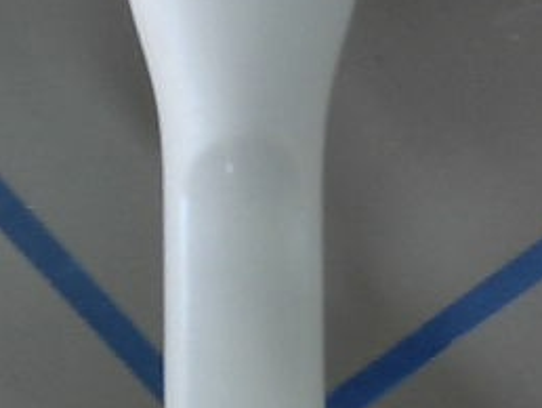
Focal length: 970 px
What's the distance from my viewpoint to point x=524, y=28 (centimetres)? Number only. 24.3
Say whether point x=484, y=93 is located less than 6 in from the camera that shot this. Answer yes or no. no
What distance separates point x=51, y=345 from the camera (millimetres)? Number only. 256
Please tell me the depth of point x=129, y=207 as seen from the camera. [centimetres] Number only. 24.7
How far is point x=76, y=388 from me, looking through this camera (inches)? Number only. 10.3
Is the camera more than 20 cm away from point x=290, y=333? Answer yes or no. no
